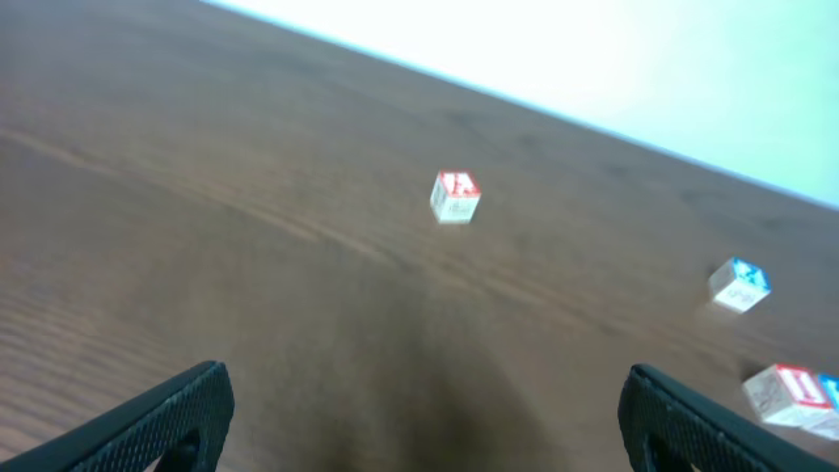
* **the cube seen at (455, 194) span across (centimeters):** 4
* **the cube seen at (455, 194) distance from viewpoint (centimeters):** 34
